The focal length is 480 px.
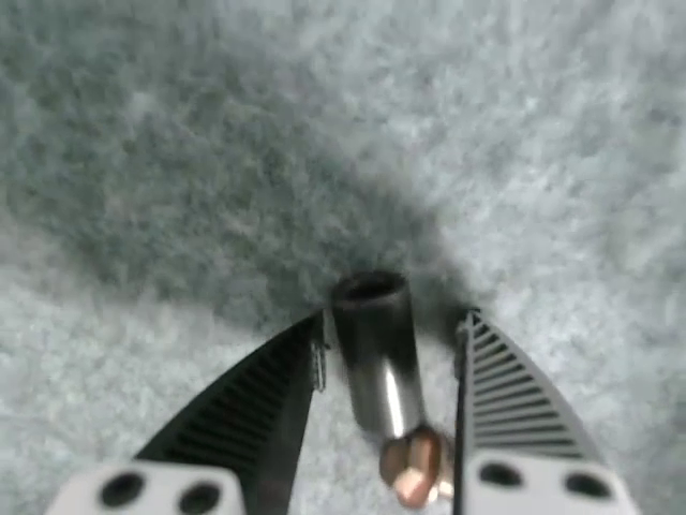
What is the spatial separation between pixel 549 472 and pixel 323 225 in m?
0.065

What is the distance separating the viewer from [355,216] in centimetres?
11.0

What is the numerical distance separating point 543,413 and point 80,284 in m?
0.103

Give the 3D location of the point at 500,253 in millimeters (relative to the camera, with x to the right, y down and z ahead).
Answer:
(37, -1, 114)

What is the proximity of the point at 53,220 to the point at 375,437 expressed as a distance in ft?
0.311

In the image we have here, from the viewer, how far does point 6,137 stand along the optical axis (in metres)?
0.104

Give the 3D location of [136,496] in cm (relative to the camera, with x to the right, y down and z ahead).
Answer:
(-3.1, 3.5, 7.2)

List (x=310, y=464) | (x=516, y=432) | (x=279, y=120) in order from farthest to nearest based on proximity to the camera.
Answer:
(x=310, y=464) > (x=279, y=120) > (x=516, y=432)

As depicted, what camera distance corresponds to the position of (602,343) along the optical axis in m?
0.121

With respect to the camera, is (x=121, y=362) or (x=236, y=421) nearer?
(x=236, y=421)

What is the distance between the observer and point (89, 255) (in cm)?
11.2

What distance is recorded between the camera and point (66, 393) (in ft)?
0.399

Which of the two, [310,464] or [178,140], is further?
[310,464]

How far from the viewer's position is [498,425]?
0.085m

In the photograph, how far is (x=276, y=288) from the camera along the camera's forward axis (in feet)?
0.378

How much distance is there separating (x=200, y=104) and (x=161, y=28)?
1.6 cm

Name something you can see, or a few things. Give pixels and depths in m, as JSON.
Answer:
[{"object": "black sleeve", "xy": [374, 343], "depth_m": 0.105}]

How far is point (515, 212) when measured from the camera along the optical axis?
0.111 metres
